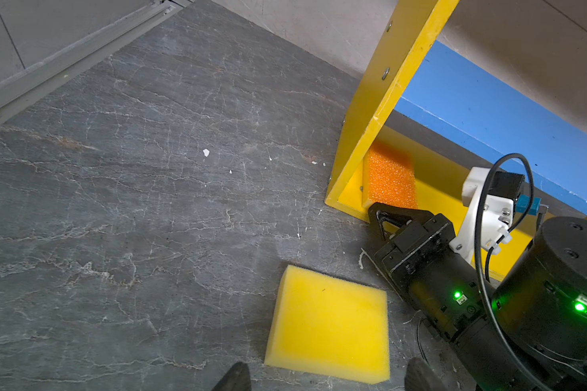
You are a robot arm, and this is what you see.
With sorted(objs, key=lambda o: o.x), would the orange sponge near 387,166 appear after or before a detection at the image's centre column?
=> after
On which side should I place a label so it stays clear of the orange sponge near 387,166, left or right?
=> left
